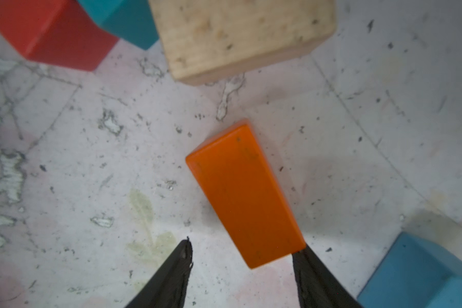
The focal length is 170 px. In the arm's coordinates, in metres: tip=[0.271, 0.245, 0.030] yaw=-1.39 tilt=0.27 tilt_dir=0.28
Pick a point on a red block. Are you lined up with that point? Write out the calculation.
Red block: pixel (49, 29)
Spot straight below the gripper: (241, 250)
Error right in the image ≈ -0.068 m
Error up in the image ≈ 0.096 m
Image right, in the arm's axes = (cos(yaw), sin(yaw)) = (cos(-1.39), sin(-1.39)) = (0.180, -0.984)
Image up, in the arm's axes = (-sin(yaw), cos(yaw)) = (0.984, 0.180)
Move = error right × image right + error up × image up = -0.068 × (0.180, -0.984) + 0.096 × (0.984, 0.180) = (0.082, 0.084) m
New position = tip + move = (0.271, 0.245) + (0.082, 0.084) = (0.353, 0.329) m
Distance to move = √(0.082² + 0.084²) = 0.117 m
Lined up (within 0.02 m)? 0.117 ≥ 0.02, so no
